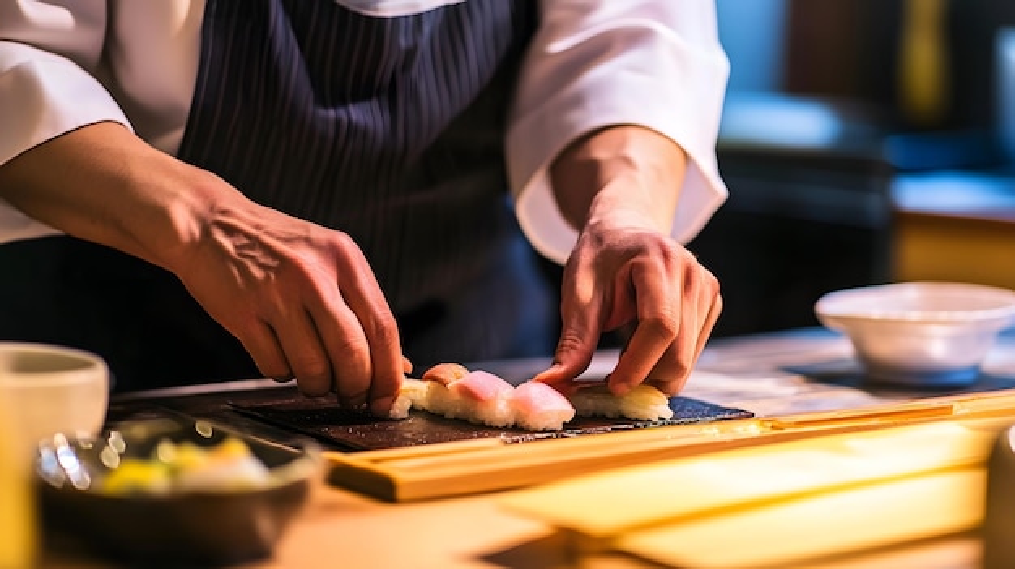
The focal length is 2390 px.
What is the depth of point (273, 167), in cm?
161.7
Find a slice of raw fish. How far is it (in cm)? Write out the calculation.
Location: (621, 404)
Endpoints: (568, 397), (672, 409)
Span in the image = √((672 - 568)² + (409 - 397)²) = 105 px
True span ≈ 6.0 cm
Distance = focal length · true span / span in the image = 2390 · 6.0 / 105 = 136.6 cm
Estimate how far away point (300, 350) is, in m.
1.340
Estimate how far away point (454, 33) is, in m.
1.649
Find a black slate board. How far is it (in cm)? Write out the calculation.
Location: (445, 427)
Endpoints: (235, 407), (746, 417)
Span in the image = √((746 - 235)² + (417 - 407)²) = 511 px
True span ≈ 28.8 cm
Distance = focal length · true span / span in the image = 2390 · 28.8 / 511 = 134.7 cm
